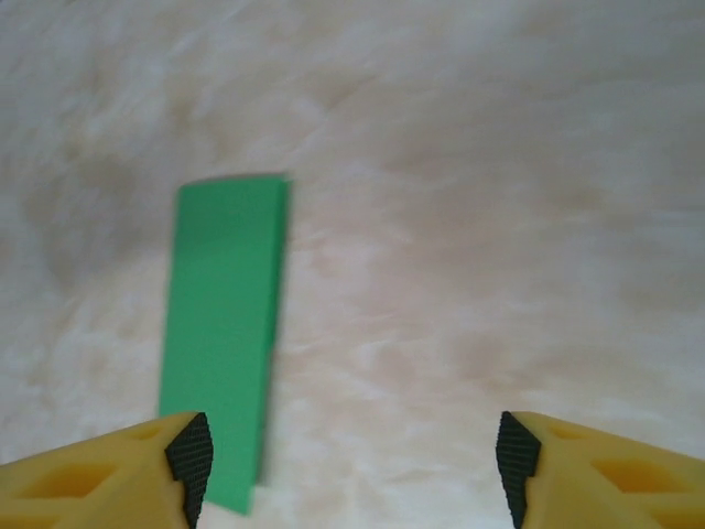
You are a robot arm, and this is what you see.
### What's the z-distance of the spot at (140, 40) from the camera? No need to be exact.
34 centimeters

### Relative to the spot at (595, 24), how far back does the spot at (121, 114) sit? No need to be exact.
15 centimeters

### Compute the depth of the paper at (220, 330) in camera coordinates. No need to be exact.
27 centimeters

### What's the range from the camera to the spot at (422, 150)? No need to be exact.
22 centimeters

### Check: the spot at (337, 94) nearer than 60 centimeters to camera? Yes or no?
yes

